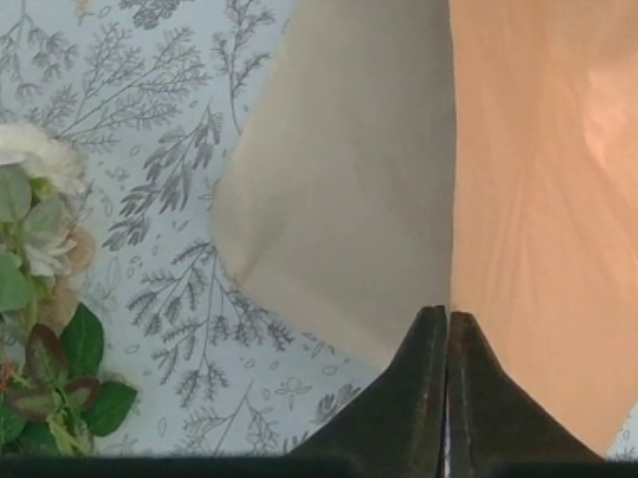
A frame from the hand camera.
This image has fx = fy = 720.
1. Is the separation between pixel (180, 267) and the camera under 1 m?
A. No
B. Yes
B. Yes
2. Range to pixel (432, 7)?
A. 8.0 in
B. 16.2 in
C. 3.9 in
B. 16.2 in
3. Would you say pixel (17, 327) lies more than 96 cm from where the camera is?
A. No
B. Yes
A. No
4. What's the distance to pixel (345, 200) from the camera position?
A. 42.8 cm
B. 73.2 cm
A. 42.8 cm
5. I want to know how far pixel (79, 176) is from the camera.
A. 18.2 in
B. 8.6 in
A. 18.2 in
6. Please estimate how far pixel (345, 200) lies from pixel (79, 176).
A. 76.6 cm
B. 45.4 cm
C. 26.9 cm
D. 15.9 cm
D. 15.9 cm
